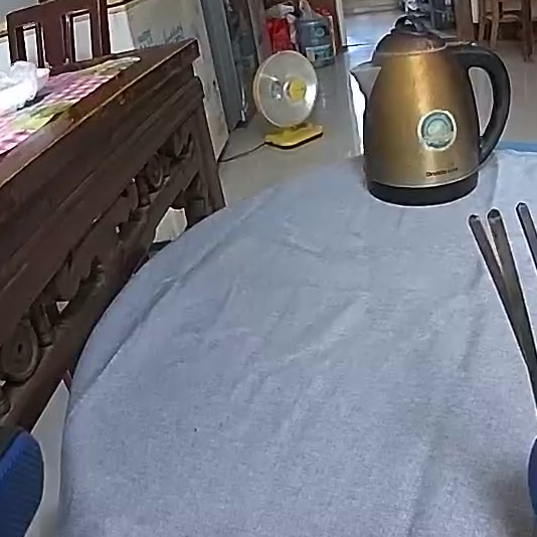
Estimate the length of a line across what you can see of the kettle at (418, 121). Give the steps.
Real size ≈ 22.4 cm
Opposite edges: (386, 200), (450, 43)
Apparent size = sqrt((450 - 386)^2 + (200 - 43)^2) = 170 px
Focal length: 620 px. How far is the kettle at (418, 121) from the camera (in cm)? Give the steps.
Depth = focal length * real size / apparent size = 620 * 22.4 / 170 = 81.7 cm
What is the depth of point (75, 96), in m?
0.781
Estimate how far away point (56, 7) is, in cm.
144.3
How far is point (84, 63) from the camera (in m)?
1.068
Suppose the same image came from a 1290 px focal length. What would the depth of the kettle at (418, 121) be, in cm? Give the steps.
Depth = focal length * real size / apparent size = 1290 * 22.4 / 170 = 170.0 cm
